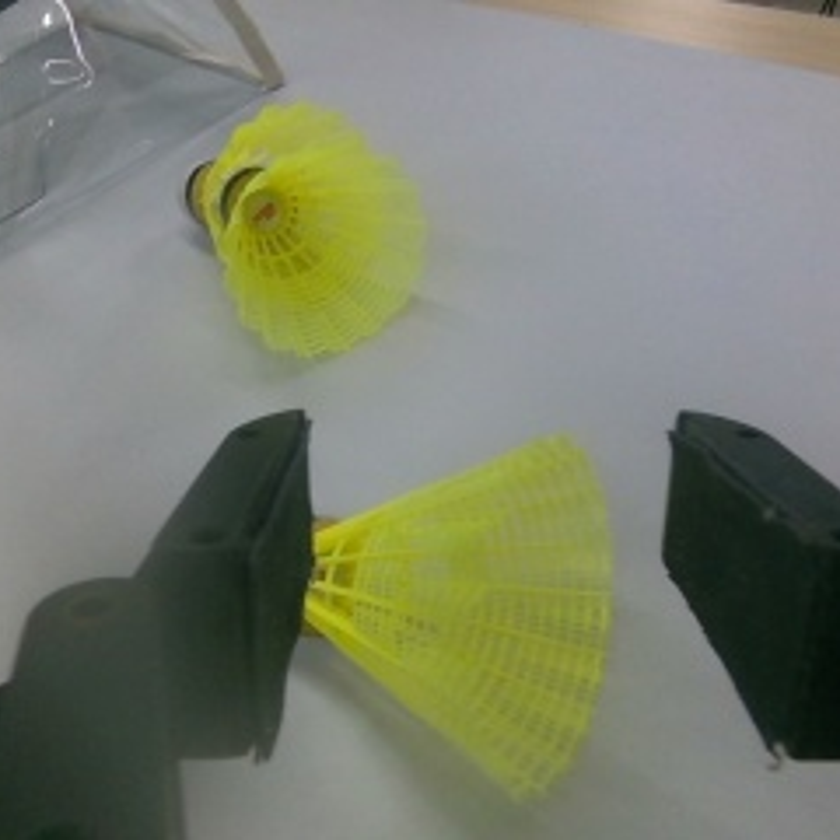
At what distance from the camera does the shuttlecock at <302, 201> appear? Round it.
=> ~26 centimetres.
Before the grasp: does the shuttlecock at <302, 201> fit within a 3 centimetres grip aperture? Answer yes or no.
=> No.
